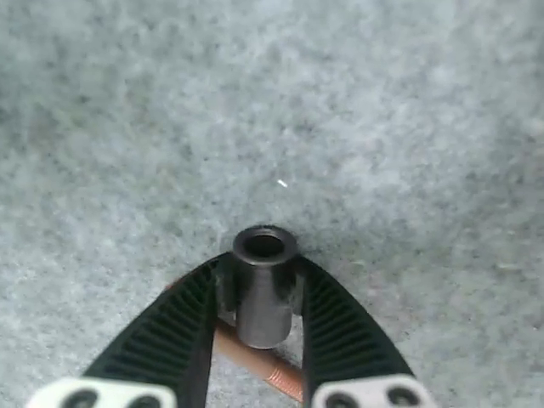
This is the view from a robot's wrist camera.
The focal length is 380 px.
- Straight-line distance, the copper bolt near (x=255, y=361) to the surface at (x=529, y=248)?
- My estimate is 9.2 cm.
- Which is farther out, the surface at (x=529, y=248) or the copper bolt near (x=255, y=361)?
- The copper bolt near (x=255, y=361) is more distant.
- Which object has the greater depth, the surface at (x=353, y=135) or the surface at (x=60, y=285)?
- My answer is the surface at (x=60, y=285).
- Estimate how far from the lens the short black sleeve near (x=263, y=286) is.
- It's about 10.7 cm away.
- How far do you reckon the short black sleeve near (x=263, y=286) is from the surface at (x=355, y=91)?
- That's roughly 5.7 cm.
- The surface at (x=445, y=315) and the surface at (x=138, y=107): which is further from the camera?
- The surface at (x=445, y=315) is further away.
